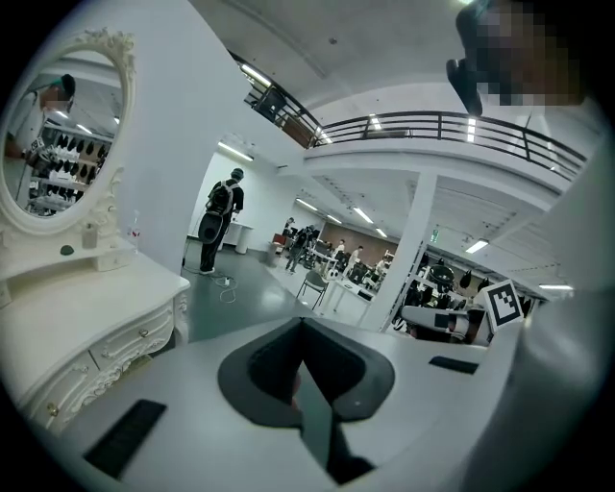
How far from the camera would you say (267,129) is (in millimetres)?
2209

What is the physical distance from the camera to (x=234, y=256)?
3305 millimetres

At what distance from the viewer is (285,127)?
2.557 m

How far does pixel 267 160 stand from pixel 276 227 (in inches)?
79.61

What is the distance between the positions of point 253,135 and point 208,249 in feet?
7.130

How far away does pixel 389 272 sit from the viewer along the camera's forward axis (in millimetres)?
1528

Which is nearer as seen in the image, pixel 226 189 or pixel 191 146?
pixel 191 146

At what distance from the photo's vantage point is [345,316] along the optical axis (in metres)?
2.945

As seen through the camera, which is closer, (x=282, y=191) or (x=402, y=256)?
(x=402, y=256)

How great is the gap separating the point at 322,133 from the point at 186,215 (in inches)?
141.38

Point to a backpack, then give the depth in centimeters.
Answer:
(220,199), 181.0 centimeters

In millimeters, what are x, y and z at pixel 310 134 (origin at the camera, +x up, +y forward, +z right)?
(2676, 2957, 140)

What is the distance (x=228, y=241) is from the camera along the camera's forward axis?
3.636 meters

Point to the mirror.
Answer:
(57,135)

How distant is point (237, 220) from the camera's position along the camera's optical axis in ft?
12.015

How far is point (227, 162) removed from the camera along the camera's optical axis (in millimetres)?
2967

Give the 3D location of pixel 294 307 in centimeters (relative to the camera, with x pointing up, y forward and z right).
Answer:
(-95.6, 214.2, -16.3)

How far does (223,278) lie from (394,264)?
2444 mm

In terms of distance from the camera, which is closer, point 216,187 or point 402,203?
point 216,187
